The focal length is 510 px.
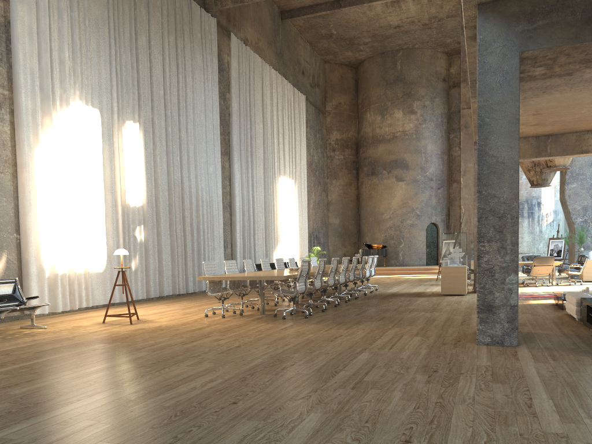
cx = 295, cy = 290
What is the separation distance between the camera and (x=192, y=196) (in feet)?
48.8

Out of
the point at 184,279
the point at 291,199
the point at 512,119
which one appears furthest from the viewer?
the point at 291,199

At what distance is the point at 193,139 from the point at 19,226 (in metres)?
6.72

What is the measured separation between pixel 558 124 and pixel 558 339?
23.7ft

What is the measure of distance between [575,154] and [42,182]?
11891mm

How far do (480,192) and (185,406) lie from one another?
4.08m

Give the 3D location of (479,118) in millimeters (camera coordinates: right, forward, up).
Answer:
(2082, 5763, 1950)

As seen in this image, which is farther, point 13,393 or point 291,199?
point 291,199

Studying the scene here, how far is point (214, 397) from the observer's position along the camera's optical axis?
4.01 meters

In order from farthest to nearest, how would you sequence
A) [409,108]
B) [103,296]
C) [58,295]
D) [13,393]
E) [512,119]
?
[409,108], [103,296], [58,295], [512,119], [13,393]

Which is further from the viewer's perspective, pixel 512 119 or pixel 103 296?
pixel 103 296

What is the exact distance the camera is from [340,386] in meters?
4.25

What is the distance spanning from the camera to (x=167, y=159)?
13.8 metres

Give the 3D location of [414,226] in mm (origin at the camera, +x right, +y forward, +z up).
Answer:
(6271, 26818, 3398)

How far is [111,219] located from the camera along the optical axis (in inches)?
460

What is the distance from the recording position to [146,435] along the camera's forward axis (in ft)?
10.4

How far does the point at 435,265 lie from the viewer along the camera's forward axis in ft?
89.2

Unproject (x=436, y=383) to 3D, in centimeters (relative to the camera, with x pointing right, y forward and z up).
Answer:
(119, 428, -78)

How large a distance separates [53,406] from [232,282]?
645 centimetres

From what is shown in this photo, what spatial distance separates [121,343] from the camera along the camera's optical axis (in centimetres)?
671

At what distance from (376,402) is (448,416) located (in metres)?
0.56

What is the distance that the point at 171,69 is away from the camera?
1391cm
